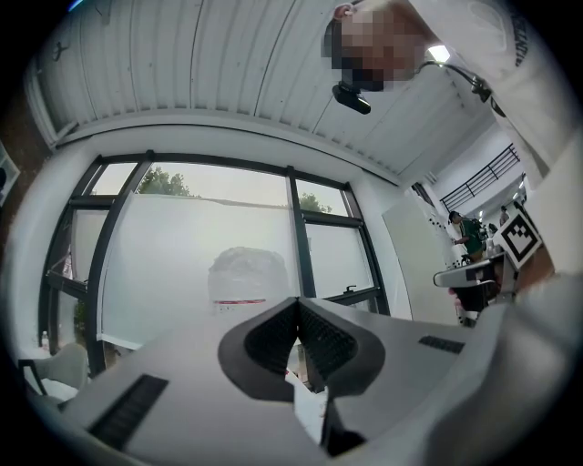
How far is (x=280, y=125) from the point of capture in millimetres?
1301

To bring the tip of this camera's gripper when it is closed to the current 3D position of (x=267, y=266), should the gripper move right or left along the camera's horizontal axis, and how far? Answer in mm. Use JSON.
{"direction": "left", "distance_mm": 90}

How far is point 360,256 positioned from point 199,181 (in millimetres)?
1868

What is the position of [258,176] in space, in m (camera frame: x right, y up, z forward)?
(-0.406, 0.635, 1.459)

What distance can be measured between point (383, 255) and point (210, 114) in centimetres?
234.9

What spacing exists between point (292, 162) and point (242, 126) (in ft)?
2.28

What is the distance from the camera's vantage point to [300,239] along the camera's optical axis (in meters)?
1.18

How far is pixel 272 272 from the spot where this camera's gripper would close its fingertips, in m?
0.32

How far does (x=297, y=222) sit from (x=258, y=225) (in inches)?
13.85

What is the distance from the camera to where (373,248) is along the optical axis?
148.4 cm

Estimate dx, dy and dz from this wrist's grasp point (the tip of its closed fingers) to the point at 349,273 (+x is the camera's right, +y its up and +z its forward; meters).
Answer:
(0.542, -0.360, 1.185)

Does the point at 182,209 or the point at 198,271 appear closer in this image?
the point at 198,271

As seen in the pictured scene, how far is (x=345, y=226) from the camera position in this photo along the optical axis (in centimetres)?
153.9

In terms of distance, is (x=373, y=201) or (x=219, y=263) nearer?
(x=219, y=263)

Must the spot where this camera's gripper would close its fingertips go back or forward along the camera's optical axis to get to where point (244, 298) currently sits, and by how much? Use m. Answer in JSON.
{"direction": "forward", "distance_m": 0.234}

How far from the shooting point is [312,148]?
150.6 centimetres

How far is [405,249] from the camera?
1136 mm

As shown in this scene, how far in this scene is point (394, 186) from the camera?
2.17m

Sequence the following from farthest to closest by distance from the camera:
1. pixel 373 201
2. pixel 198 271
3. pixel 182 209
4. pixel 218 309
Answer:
pixel 373 201 → pixel 182 209 → pixel 198 271 → pixel 218 309

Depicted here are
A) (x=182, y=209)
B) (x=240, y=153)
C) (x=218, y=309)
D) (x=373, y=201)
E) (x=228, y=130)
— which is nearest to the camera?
(x=218, y=309)

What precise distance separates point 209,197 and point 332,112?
1.63 metres

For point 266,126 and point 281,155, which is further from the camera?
point 281,155

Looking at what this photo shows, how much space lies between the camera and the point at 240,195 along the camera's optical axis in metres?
1.26

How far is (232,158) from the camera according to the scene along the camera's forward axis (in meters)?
1.39

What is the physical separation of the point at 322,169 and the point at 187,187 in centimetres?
156.9

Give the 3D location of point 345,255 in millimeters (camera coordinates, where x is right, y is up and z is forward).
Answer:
(535, -240, 1376)

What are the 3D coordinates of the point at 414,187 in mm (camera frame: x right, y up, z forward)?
(2989, 1136, 2714)
